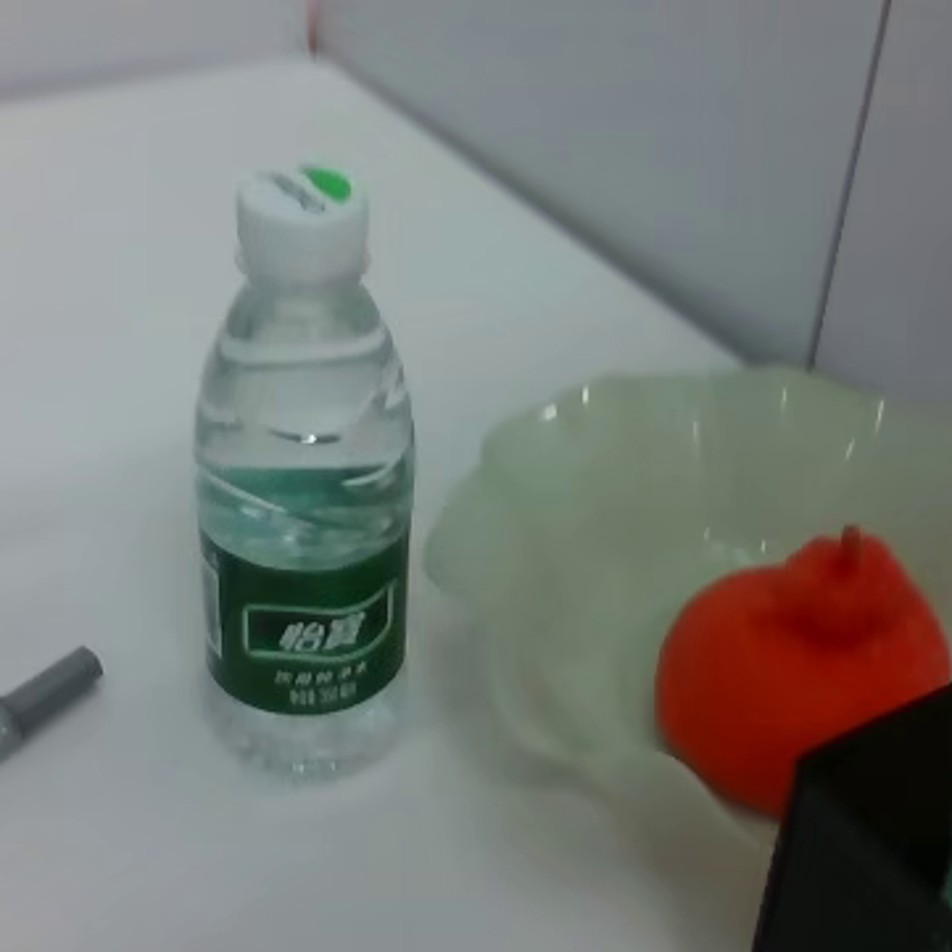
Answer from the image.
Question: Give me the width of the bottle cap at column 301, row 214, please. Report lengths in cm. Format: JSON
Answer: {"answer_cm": 3.0}

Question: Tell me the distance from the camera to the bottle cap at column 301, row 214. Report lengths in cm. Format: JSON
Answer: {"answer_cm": 37.7}

